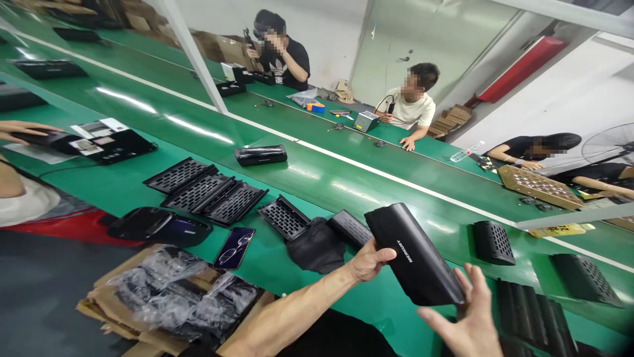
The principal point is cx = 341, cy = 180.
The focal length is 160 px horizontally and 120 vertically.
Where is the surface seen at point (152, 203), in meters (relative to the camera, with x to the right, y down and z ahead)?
(-0.710, 0.115, 0.587)

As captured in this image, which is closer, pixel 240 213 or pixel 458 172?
pixel 240 213

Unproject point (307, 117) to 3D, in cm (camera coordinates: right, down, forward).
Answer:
(-26.2, -66.0, 122.2)

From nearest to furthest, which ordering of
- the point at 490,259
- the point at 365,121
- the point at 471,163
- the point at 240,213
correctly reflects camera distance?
the point at 240,213, the point at 490,259, the point at 365,121, the point at 471,163

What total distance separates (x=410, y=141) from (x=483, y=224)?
0.838 meters

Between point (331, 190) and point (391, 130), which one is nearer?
point (331, 190)

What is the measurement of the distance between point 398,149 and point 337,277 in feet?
3.635

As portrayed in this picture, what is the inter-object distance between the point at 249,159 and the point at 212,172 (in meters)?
0.166

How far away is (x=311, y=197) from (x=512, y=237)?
3.782 ft

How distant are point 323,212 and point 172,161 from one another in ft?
2.583

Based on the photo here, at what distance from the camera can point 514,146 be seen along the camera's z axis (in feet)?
4.430

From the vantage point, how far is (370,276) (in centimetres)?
33.9

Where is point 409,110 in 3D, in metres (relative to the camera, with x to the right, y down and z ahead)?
(0.576, -0.785, 1.317)

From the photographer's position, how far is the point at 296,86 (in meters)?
1.653

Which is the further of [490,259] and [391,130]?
[391,130]

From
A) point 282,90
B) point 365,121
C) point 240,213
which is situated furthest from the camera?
point 282,90

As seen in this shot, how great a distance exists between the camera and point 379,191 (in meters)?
0.856

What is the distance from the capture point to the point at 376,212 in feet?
1.120

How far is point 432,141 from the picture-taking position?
1.347m

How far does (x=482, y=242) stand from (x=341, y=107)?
1.735 meters

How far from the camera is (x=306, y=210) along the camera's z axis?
68.1 cm

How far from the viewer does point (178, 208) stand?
0.566 metres

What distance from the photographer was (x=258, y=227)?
62.8 centimetres
